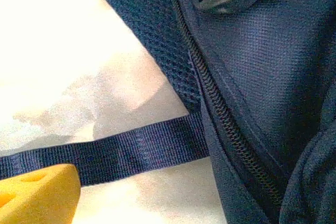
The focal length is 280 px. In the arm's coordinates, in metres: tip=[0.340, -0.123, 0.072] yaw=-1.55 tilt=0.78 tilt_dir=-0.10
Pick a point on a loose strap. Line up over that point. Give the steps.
Loose strap: pixel (116, 155)
Going straight down, the gripper lands at: (183, 176)
Error right in the picture ≈ -0.038 m
Error up in the picture ≈ 0.011 m
Picture right, in the arm's axes = (cos(yaw), sin(yaw)) = (cos(-1.55), sin(-1.55)) = (0.021, -1.000)
Picture up, in the arm's axes = (-sin(yaw), cos(yaw)) = (1.000, 0.021)
Move = error right × picture right + error up × picture up = -0.038 × (0.021, -1.000) + 0.011 × (1.000, 0.021) = (0.010, 0.038) m
Goal = tip + move = (0.340, -0.123) + (0.010, 0.038) = (0.350, -0.085) m
Length of the move = √(0.010² + 0.038²) = 0.039 m
Lined up to begin with (within 0.02 m)? 0.039 ≥ 0.02, so no
